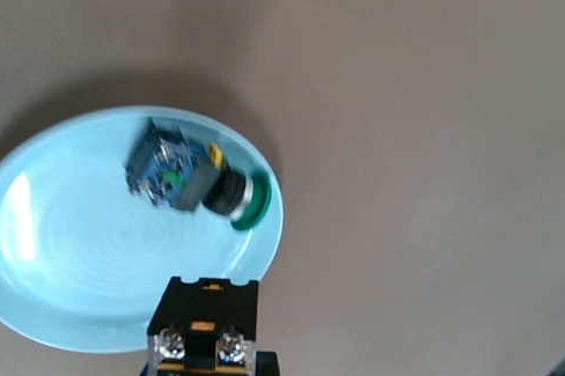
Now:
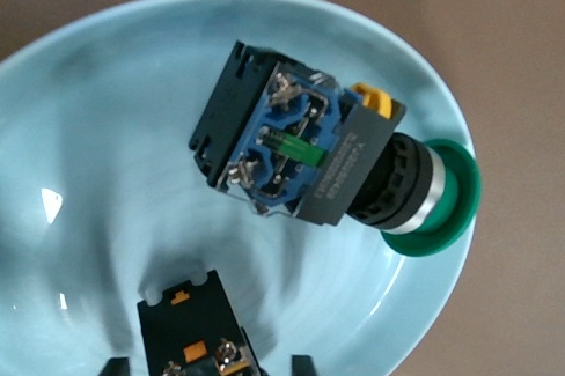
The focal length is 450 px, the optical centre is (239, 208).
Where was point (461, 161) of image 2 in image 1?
[263, 182]
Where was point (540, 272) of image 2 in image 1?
[350, 244]
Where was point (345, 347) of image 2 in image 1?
hidden
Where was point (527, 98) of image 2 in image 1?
[322, 145]
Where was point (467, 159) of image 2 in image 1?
[266, 181]
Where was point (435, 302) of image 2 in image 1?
[268, 256]
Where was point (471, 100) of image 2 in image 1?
[287, 145]
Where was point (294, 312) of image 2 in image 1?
[187, 258]
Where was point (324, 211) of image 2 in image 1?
[187, 205]
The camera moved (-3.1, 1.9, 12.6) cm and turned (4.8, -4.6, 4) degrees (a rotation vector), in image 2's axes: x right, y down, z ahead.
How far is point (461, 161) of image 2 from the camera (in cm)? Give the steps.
In image 1: (263, 182)
Lens distortion: small
Corrected for the turn = (263, 182) rotated by (-4.8, 4.6, -4) degrees = (299, 217)
Parallax in x = 299 - 461 = -162 px
Pixels from centre = 299 - 239 = 60 px
Depth = (focal length × move right - pixels from centre × move ahead) / parallax = (450 × (-3.1) - 60 × 12.6) / (-162) = (-1395 - 756) / (-162) = -2151 / (-162) = 13.3 cm
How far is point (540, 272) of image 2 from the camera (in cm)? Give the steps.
In image 1: (350, 244)
Lens distortion: small
Corrected for the turn = (350, 244) rotated by (-4.8, 4.6, -4) degrees = (394, 274)
Parallax in x = 394 - 540 = -146 px
Pixels from centre = 394 - 239 = 155 px
Depth = (focal length × move right - pixels from centre × move ahead) / parallax = (450 × (-3.1) - 155 × 12.6) / (-146) = (-1395 - 1953) / (-146) = -3348 / (-146) = 22.9 cm
